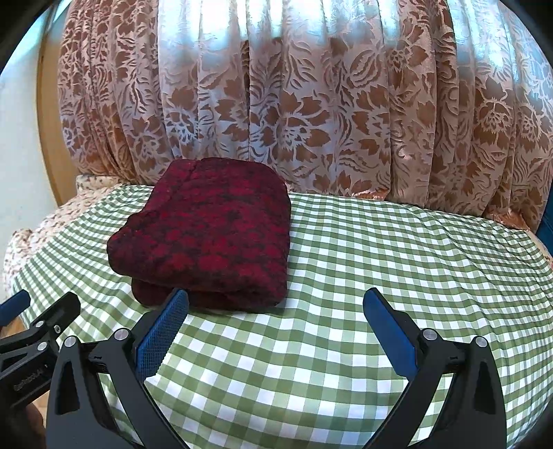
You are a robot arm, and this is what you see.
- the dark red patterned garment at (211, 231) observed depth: 235 millimetres
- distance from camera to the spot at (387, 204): 490 millimetres
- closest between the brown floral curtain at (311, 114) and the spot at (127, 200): the brown floral curtain at (311, 114)
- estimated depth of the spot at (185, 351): 196 millimetres
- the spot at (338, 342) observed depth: 214 millimetres
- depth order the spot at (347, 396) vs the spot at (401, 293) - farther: the spot at (401, 293)
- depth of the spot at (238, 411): 145 millimetres
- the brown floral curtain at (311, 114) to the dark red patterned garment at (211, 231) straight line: 349 millimetres
